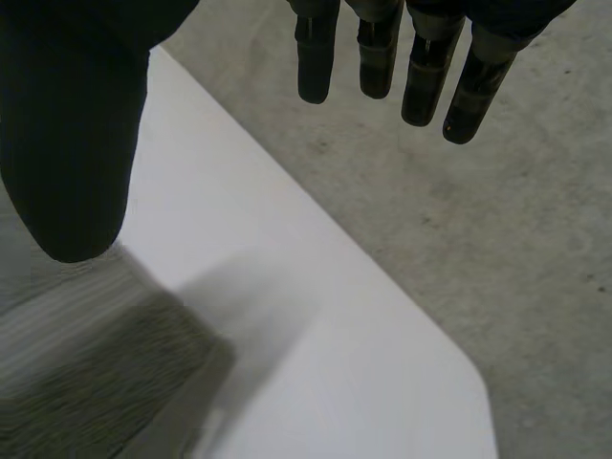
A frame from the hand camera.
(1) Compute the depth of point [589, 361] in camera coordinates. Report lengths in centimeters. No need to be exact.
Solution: Roughly 54 cm from the viewpoint.
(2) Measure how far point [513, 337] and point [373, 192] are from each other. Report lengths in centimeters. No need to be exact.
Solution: About 31 cm, straight-line.
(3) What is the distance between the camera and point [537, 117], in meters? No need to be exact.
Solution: I'd estimate 0.50 m.
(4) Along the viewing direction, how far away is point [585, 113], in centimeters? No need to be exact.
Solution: About 48 cm from the camera.
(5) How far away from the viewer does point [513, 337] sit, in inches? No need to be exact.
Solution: About 23 in.
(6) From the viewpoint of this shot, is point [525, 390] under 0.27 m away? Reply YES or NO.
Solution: NO
